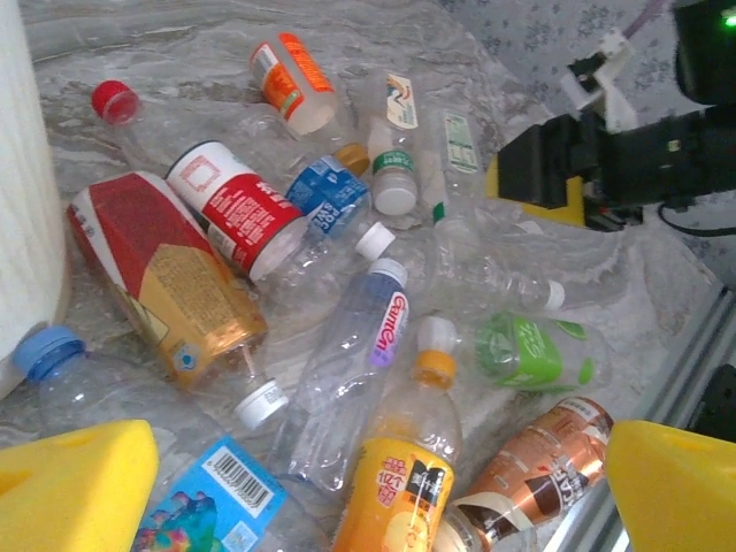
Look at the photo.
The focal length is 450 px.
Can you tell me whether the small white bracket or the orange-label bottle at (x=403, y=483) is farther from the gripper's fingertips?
The small white bracket.
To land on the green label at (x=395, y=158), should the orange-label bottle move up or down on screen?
Up.
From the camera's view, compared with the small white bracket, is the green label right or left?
Left.
